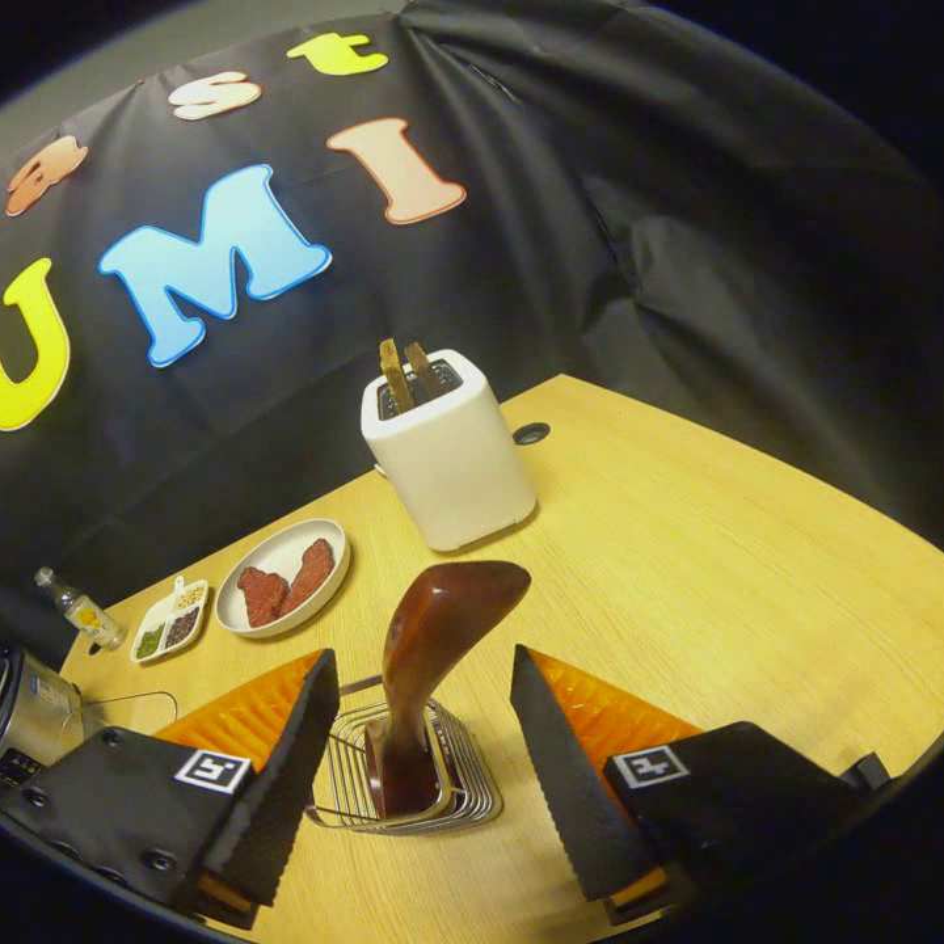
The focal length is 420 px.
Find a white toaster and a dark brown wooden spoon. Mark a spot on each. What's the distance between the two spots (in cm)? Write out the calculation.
White toaster: at (449, 451), depth ≈ 33.3 cm
Dark brown wooden spoon: at (428, 654), depth ≈ 10.6 cm
Offset across the image ≈ 8.3 cm
Depth offset = 33.3 - 10.6 = 22.7 cm
Total distance = √(offset across the image² + depth offset²) = √(8.3² + 22.7²) = 24.2 cm
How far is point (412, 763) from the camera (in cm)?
13.9
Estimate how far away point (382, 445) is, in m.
0.332
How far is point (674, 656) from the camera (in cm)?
20.4
